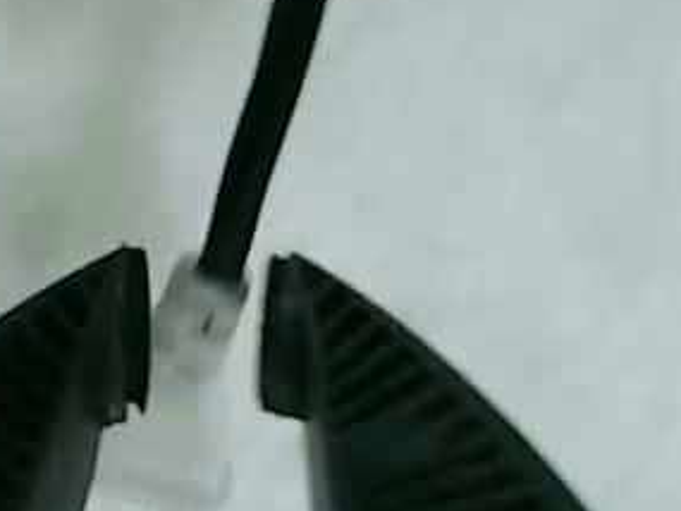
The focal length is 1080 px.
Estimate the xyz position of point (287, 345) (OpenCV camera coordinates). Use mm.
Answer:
(-6, 10, 120)

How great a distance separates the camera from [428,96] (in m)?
0.166

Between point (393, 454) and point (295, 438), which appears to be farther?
point (295, 438)

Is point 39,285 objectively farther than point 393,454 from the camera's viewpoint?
Yes

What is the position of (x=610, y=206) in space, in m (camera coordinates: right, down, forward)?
(0.042, -0.008, 0.179)

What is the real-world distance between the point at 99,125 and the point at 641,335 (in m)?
0.096

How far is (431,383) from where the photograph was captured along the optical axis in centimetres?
11.0

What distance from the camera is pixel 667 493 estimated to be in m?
0.203

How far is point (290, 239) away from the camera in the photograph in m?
0.170

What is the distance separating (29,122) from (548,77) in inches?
3.08

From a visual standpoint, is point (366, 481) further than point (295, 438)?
No

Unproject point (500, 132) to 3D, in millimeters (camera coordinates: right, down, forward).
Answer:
(24, -19, 170)

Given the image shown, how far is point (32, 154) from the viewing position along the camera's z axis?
0.157m

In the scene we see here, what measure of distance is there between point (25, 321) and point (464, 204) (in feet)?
0.268

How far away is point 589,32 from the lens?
167 mm

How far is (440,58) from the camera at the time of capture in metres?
0.164

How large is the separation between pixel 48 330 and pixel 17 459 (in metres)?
0.021

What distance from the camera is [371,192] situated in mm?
170

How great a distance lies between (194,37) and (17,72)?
2.6cm

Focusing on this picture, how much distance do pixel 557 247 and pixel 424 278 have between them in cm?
2.2

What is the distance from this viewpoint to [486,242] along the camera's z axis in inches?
6.98
